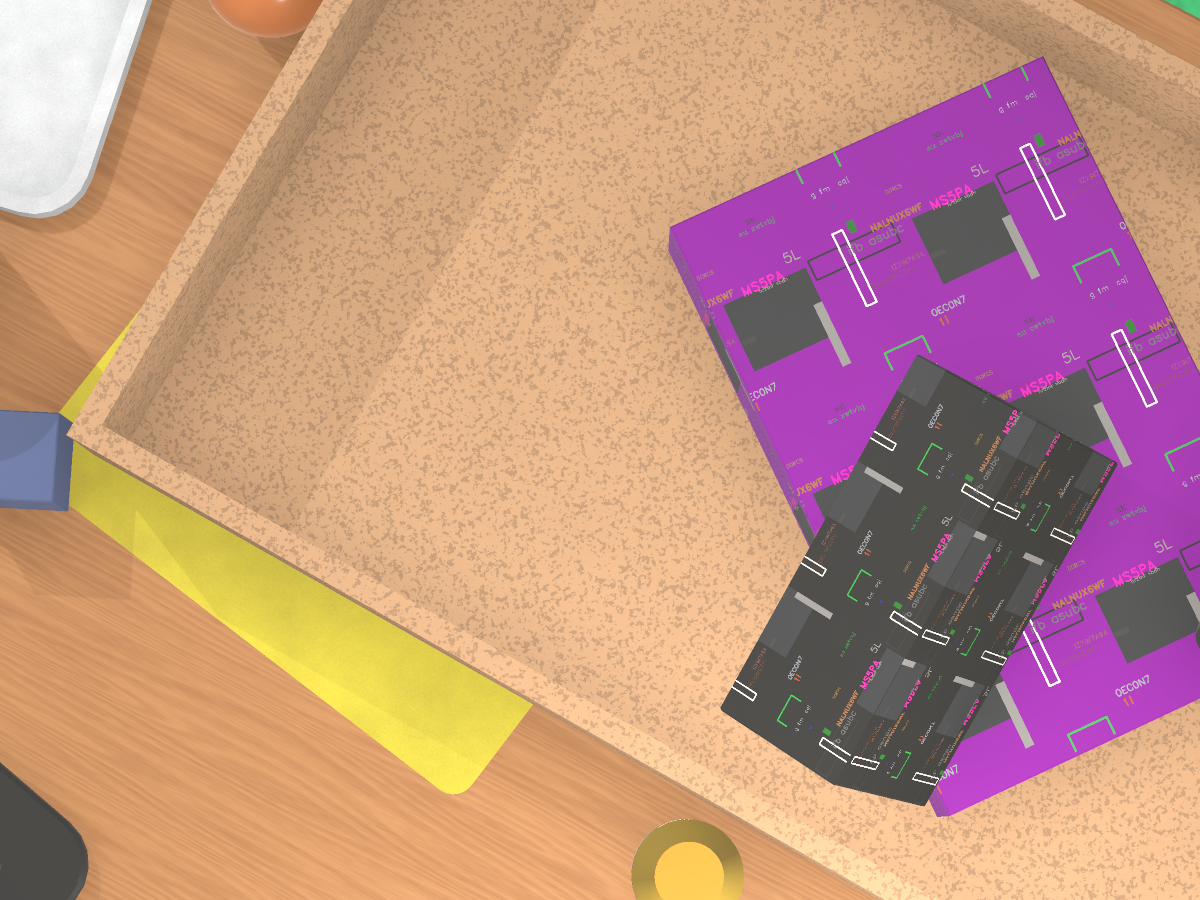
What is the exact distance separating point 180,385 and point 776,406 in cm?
28.7

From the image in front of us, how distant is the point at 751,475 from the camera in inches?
57.81

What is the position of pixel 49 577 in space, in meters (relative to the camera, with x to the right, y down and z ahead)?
(-0.261, 0.060, 1.468)

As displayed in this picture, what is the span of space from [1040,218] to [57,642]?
0.501 m

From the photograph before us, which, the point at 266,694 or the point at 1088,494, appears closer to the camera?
the point at 1088,494

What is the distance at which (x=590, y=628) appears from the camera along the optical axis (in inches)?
57.48

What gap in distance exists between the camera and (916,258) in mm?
1421

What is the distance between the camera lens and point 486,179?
1487 millimetres

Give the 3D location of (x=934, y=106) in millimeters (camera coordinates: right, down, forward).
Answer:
(154, -158, 1430)

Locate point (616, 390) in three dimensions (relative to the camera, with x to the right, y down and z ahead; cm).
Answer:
(0.8, -2.8, 147.4)

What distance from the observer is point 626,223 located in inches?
58.42

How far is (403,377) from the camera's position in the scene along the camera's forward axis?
147.5cm

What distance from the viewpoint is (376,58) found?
1495 mm

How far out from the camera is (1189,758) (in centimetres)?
145.0

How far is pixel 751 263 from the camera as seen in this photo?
4.664 ft

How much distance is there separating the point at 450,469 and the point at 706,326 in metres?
0.139

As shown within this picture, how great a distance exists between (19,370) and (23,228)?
2.71 inches

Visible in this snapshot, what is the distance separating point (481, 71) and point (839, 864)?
16.46 inches

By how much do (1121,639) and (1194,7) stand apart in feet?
3.400
